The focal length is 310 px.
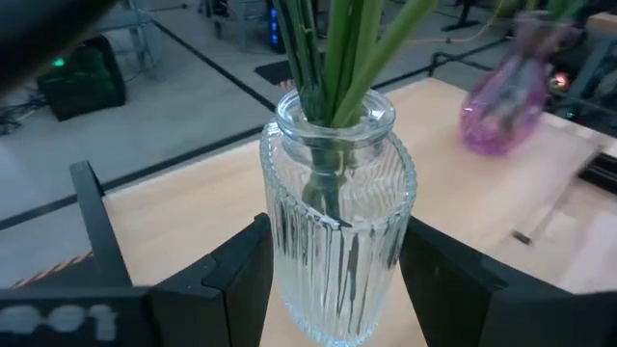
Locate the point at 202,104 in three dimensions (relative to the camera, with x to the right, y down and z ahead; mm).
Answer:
(-857, -572, 2483)

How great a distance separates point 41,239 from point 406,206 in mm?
1927

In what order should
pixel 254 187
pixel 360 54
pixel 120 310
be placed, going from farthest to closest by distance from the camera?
pixel 254 187 → pixel 360 54 → pixel 120 310

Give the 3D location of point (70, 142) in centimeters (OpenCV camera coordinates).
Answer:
(-157.6, -22.5, 203.1)

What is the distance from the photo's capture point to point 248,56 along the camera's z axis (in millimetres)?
3272

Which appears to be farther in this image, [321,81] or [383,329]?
[383,329]

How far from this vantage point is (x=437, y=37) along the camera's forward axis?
3815 mm

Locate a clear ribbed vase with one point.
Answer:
(337, 241)

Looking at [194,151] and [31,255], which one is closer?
[31,255]

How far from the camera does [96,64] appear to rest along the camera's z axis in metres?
2.173

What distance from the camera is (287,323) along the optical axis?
165mm

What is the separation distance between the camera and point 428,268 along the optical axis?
0.083 m

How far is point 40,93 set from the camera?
212.9cm

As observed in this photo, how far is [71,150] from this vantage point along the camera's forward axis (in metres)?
1.970

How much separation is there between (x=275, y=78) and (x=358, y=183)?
2.992 metres

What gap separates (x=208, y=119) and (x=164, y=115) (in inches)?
13.34

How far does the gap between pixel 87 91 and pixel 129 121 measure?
37.1 centimetres

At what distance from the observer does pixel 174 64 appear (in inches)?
120.55
